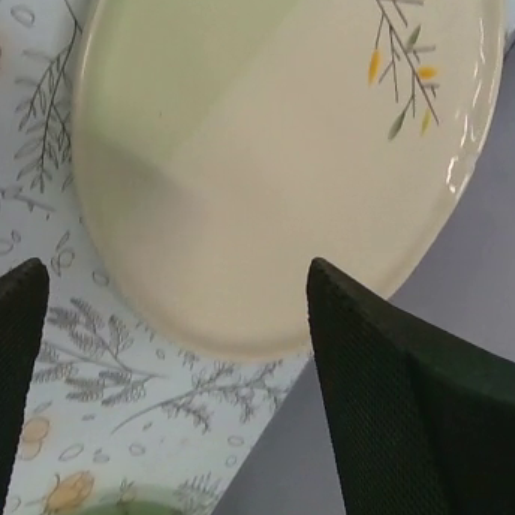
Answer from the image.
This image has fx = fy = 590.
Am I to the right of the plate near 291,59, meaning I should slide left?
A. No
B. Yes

A

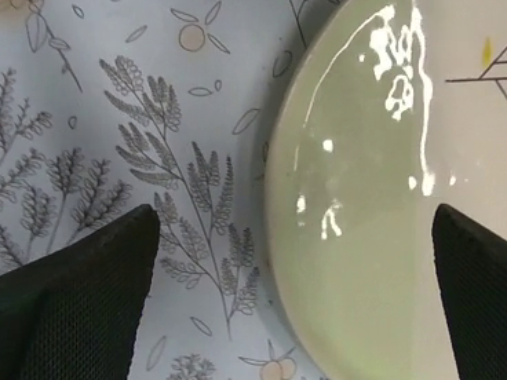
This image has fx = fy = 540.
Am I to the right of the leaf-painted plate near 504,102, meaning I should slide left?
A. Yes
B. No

B

